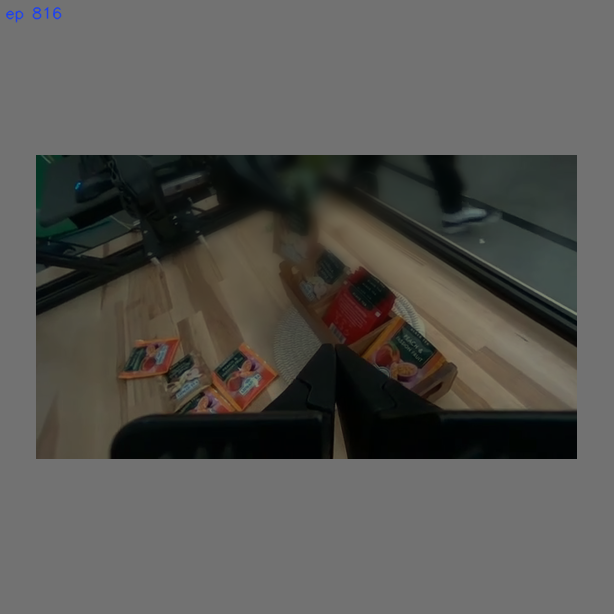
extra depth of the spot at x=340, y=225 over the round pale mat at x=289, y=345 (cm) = 16.3
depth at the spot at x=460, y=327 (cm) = 34.1
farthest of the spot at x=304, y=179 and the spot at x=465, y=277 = spot at x=304, y=179
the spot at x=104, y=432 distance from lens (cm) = 34.6
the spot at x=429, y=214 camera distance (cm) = 186.1
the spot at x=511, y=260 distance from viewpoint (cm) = 146.7
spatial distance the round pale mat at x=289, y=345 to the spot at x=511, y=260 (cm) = 159.0
